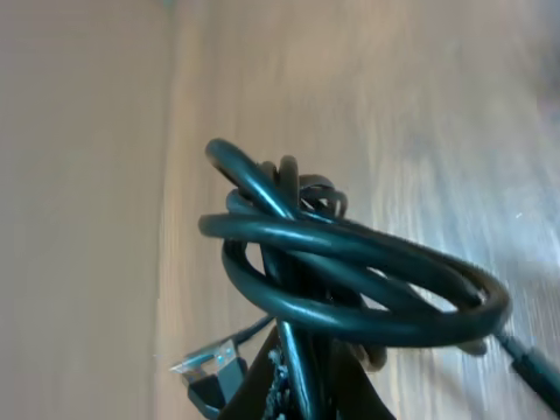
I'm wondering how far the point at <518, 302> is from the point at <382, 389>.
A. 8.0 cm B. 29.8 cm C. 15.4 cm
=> C
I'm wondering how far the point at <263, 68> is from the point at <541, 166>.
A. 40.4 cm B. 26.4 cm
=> A
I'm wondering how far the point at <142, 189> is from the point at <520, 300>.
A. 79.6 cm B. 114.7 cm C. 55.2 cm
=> C
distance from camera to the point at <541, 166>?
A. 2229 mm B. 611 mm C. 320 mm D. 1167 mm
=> C
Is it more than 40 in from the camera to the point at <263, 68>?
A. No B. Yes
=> A
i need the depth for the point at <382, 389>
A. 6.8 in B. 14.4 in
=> B
